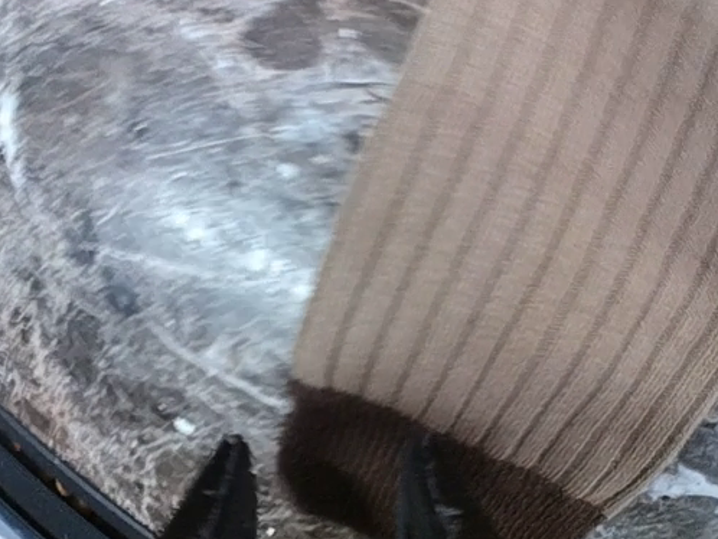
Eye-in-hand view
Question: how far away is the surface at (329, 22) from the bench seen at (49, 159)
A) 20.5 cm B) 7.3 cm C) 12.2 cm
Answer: B) 7.3 cm

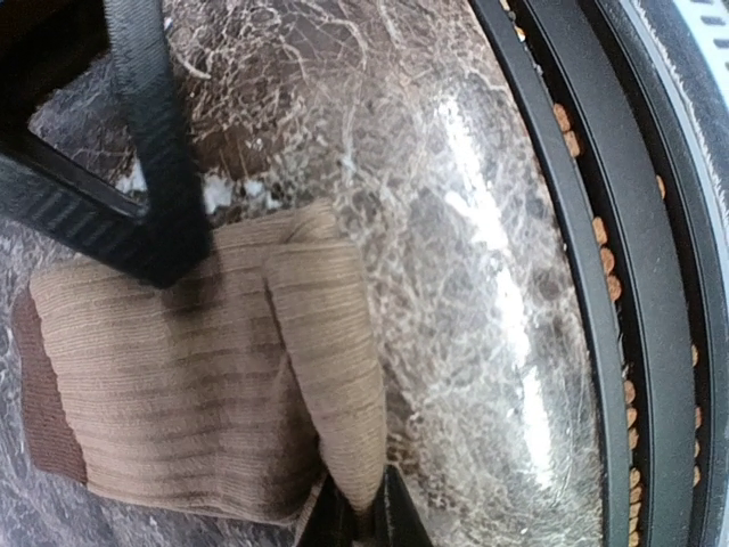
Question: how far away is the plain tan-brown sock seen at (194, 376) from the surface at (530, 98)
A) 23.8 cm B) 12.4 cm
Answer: B) 12.4 cm

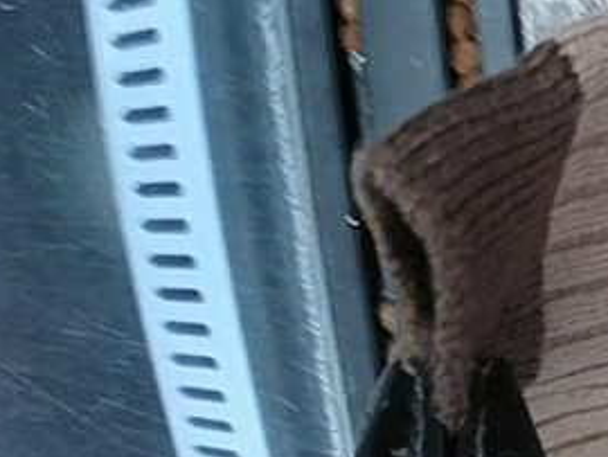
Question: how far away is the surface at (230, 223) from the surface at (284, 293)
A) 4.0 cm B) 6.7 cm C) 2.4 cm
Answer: C) 2.4 cm

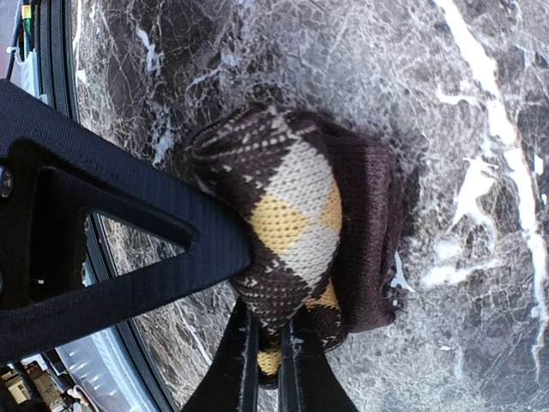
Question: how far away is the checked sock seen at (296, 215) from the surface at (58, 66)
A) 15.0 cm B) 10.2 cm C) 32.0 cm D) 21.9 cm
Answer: D) 21.9 cm

